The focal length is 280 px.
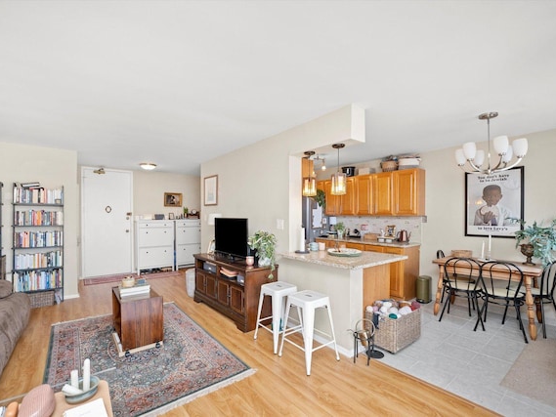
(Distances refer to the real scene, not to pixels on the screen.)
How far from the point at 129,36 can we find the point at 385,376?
306 centimetres

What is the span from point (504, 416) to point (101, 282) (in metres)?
6.13

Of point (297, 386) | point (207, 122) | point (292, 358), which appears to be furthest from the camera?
point (207, 122)

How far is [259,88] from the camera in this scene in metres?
2.34

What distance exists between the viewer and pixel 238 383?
2.26 m

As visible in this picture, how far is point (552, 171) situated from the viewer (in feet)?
11.8

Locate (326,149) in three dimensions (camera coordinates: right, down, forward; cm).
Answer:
(54, -65, 316)

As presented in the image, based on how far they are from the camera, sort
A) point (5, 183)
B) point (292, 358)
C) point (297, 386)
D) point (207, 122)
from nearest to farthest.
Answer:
point (297, 386), point (292, 358), point (207, 122), point (5, 183)

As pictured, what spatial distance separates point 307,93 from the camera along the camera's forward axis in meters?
2.45

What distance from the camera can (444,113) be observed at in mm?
2960

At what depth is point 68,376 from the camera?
2.35m

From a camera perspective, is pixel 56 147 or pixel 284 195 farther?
pixel 56 147

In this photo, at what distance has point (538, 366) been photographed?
2.56 metres

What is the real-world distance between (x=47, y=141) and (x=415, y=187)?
5.50 meters

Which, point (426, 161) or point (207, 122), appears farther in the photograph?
point (426, 161)

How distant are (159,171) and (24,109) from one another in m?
3.98

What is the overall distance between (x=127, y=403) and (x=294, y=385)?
4.01ft

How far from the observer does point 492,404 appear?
2.05m

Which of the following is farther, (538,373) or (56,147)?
(56,147)

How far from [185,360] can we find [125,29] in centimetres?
260

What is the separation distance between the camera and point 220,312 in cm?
372

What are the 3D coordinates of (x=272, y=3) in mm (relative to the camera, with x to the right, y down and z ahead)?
(-30, -1001, 1388)

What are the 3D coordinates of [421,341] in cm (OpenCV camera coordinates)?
(152, 140, 304)
